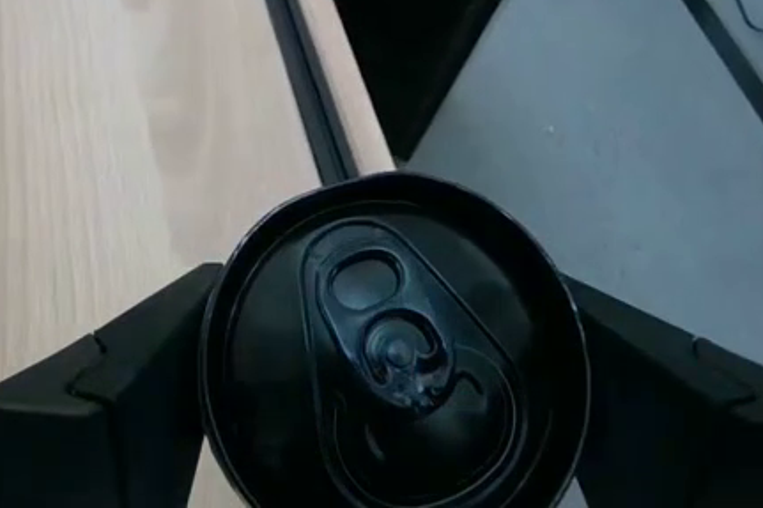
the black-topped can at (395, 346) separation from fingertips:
0.024m
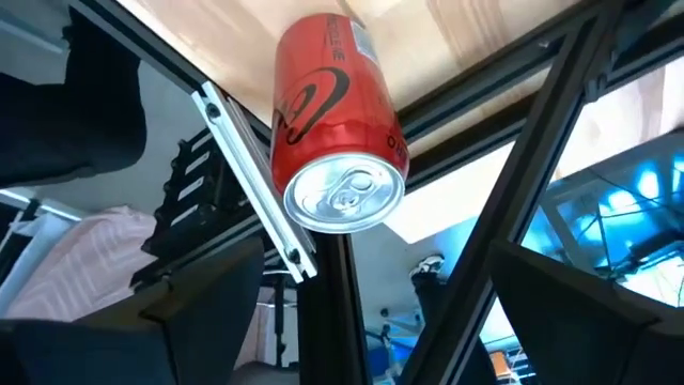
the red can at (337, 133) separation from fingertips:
0.052m
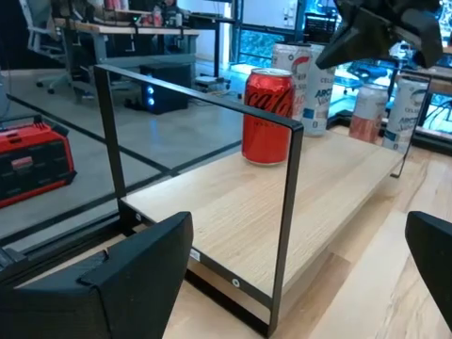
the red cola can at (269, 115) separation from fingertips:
0.087m
